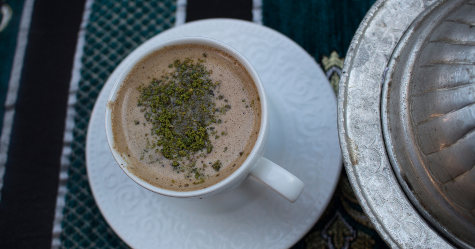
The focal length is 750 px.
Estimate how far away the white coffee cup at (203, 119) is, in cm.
35.1
